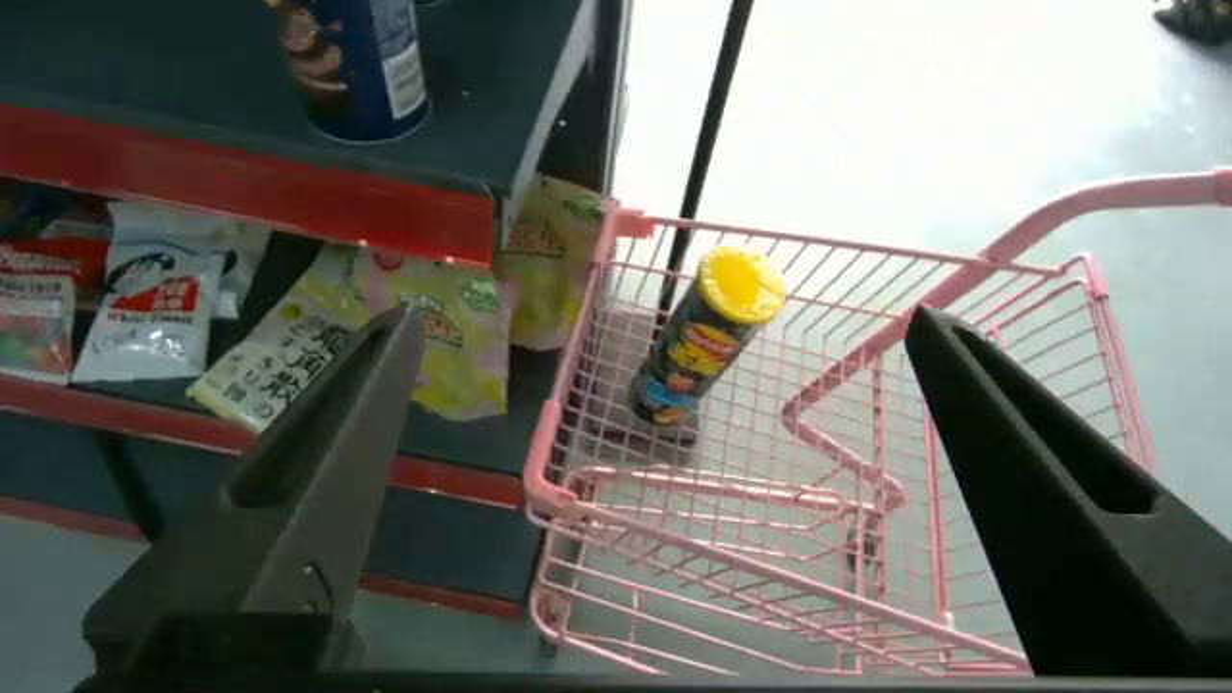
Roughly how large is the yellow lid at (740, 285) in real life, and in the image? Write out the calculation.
True size ≈ 6.9 cm
Edge pixels: (700, 275), (784, 296)
Size in the image = sqrt((784 - 700)^2 + (296 - 275)^2) = 87 px
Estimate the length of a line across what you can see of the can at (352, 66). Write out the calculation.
True size ≈ 6.2 cm
Edge pixels: (293, 75), (421, 56)
Size in the image = sqrt((421 - 293)^2 + (75 - 56)^2) = 129 px
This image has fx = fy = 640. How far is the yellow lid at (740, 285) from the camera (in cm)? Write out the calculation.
Depth = focal length * true size / size in the image = 640 * 6.9 / 87 = 50.8 cm
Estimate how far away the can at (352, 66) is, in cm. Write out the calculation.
Depth = focal length * true size / size in the image = 640 * 6.2 / 129 = 30.8 cm
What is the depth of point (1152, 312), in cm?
168.7
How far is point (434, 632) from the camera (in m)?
1.06
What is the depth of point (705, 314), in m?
0.48
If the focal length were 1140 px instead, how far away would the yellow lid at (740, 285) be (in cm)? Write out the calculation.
Depth = focal length * true size / size in the image = 1140 * 6.9 / 87 = 90.4 cm
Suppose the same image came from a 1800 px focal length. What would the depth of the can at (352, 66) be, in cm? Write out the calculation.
Depth = focal length * true size / size in the image = 1800 * 6.2 / 129 = 86.5 cm
